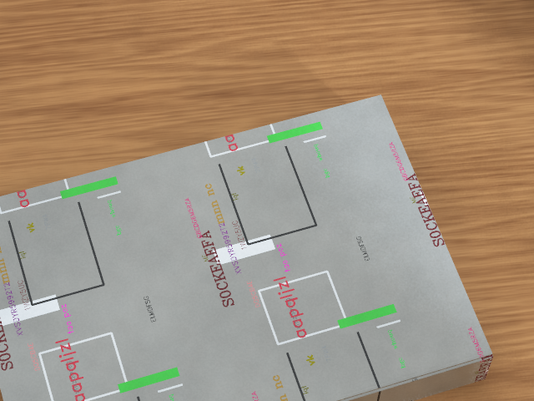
**Question:** Compute the depth of the spot at pixel (497,88) in camera coordinates. (in millimeters)
**Answer:** Along the camera's viewing axis, the spot at pixel (497,88) is 710 mm out.

**Question:** Give the depth of the spot at pixel (90,25) relative to the camera. (in millimeters)
**Answer:** Seen from the camera, the spot at pixel (90,25) lies at a depth of 723 mm.

**Question:** the depth at the spot at pixel (32,324) in millimeters?
**Answer:** The camera is separated from the spot at pixel (32,324) by 620 mm.

**Question:** Estimate the true distance between the spot at pixel (56,140) and the spot at pixel (32,324). (in millimeters)
**Answer:** The spot at pixel (56,140) and the spot at pixel (32,324) sit about 105 mm from each other.

